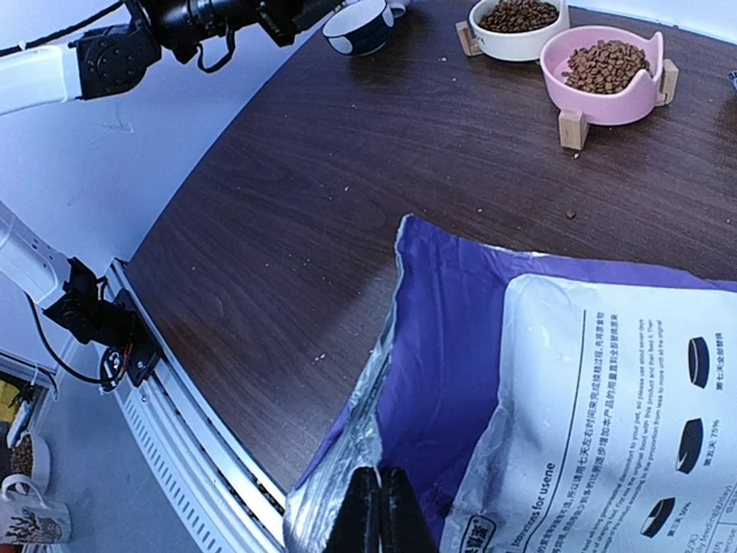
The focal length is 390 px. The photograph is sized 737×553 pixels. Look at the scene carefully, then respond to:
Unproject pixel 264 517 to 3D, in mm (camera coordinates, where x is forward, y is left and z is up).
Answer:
(306, 102, -227)

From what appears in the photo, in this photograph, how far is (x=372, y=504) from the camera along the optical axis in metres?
0.074

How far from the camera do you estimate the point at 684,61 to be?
1.031 ft

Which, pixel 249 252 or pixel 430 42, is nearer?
pixel 249 252

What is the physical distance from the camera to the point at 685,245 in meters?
0.252

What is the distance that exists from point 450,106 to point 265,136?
0.982 feet

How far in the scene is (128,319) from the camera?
1.613 feet

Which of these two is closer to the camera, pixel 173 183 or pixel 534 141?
pixel 534 141

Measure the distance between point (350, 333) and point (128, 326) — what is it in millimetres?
361

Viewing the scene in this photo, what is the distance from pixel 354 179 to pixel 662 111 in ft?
1.171

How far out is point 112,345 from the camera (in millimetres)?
470

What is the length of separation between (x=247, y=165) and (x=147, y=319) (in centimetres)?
27.7

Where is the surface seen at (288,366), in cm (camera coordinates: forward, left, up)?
(36.9, 8.4, -9.1)

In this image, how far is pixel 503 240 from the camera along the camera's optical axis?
33.0 centimetres

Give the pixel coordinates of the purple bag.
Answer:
[461,346]

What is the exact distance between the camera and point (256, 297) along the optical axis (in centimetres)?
42.8

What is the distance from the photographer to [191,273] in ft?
1.656

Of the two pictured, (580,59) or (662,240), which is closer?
(662,240)
